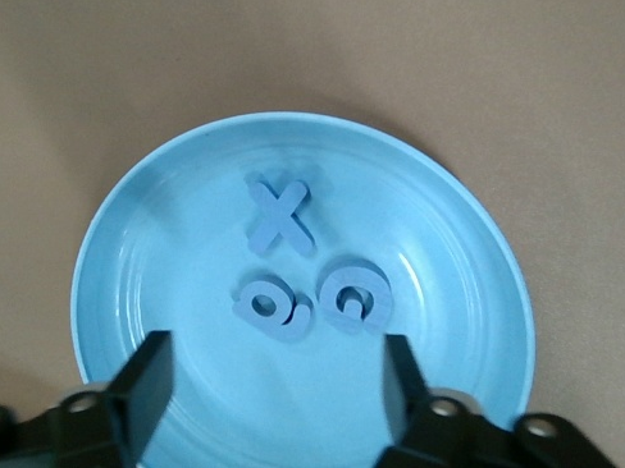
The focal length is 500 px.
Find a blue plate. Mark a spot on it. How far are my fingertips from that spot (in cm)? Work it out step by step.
Where the fingertips would meet: at (277, 369), depth ≈ 16.4 cm
Blue plate: at (274, 407), depth ≈ 23.8 cm
Ahead = object depth − fingertip depth = 23.8 − 16.4 = 7.4 cm
Right of the fingertips ≈ -0.6 cm
Down from the fingertips ≈ 4.7 cm
Straight-line distance = √(ahead² + right² + down²) = √(7.4² + (-0.6)² + 4.7²) = 8.8 cm
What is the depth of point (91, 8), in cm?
22.0
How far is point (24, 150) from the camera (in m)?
0.238
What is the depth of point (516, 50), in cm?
19.7
